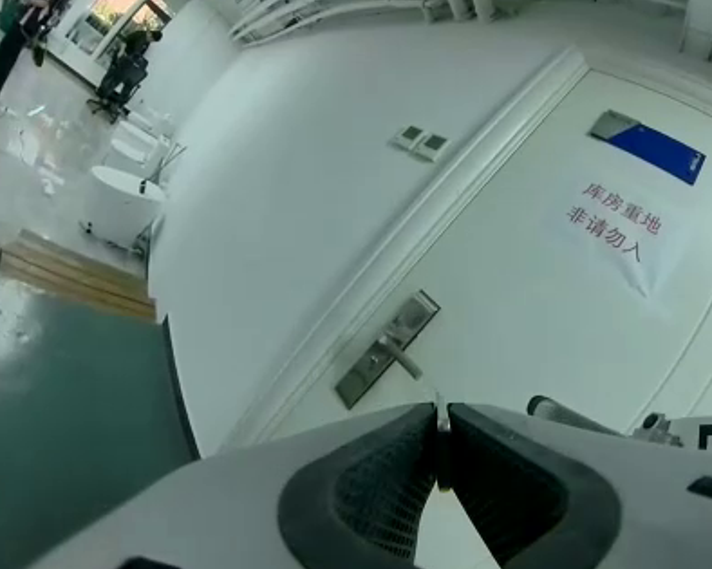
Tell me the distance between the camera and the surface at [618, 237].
Approximately 378 mm.
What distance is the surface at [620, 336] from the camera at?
Approximately 339 mm.
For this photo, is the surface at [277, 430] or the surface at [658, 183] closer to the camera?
The surface at [658, 183].
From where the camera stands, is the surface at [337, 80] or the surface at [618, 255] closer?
The surface at [618, 255].
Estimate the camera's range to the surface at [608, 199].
Approximately 407 mm.
